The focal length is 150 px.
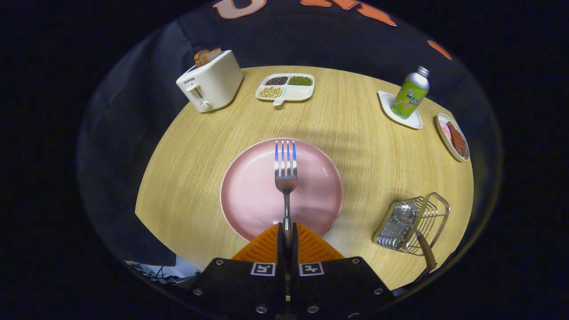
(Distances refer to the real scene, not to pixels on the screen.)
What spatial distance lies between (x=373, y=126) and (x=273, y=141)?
229mm

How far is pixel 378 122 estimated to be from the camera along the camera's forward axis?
0.285 meters

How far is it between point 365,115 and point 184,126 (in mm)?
517

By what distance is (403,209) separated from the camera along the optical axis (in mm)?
164

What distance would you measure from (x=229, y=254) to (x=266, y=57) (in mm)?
862

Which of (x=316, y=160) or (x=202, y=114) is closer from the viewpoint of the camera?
(x=316, y=160)

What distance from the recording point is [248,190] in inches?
9.78

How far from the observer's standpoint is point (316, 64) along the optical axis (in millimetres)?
480

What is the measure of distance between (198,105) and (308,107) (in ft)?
1.015

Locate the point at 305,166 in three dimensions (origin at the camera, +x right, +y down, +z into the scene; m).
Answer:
(0.030, 0.000, 0.256)

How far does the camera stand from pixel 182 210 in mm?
254

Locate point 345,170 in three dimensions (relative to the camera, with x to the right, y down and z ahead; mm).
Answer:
(105, 11, 254)

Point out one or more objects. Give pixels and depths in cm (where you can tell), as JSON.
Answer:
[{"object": "green bottle", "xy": [411, 93]}, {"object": "wire cutlery holder", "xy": [411, 222]}, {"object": "round pink plate", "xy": [249, 190], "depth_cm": 24.8}, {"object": "silver fork", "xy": [286, 171]}, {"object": "white toaster", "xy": [211, 82], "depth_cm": 26.3}]

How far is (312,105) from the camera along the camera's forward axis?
0.330 m

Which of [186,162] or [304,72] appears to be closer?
[186,162]

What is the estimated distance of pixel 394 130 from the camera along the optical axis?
27.1 centimetres

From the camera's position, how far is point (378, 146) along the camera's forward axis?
10.30 inches

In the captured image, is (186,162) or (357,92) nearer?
(186,162)
